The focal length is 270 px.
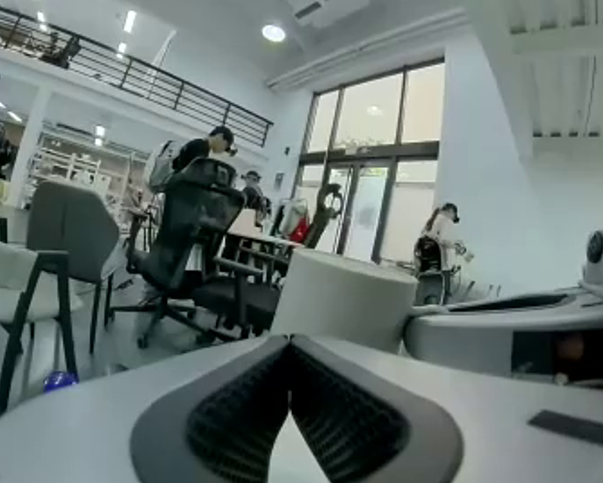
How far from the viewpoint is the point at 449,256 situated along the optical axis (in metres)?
2.81

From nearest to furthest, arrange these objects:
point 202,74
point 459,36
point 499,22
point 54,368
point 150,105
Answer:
point 54,368, point 499,22, point 459,36, point 150,105, point 202,74

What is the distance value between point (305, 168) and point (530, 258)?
4.37 m

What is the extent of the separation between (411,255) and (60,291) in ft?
13.67

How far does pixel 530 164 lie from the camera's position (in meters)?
2.72

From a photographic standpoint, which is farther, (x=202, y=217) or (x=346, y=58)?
(x=346, y=58)

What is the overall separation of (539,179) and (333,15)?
4.22m

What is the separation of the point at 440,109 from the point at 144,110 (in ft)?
17.30

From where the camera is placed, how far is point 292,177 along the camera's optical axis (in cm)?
561.6

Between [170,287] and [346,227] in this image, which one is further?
[346,227]

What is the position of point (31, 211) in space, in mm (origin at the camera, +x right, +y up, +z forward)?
(-1130, 84, 842)

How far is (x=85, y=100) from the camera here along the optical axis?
361.2 cm

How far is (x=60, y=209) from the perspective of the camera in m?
0.88

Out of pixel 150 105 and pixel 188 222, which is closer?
pixel 188 222

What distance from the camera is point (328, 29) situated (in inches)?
177.73

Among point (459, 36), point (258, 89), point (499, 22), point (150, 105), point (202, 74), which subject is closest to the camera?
point (499, 22)

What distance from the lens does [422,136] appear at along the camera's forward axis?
13.171 feet

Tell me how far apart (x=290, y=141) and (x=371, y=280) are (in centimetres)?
604.1

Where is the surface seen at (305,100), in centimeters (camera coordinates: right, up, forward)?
(11.0, 319.5, 564.3)

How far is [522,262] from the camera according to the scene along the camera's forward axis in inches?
106.97

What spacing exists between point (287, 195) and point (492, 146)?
3832mm

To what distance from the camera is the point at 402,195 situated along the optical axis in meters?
4.28

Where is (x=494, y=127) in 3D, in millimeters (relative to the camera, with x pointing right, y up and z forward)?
(2587, 1428, 3014)
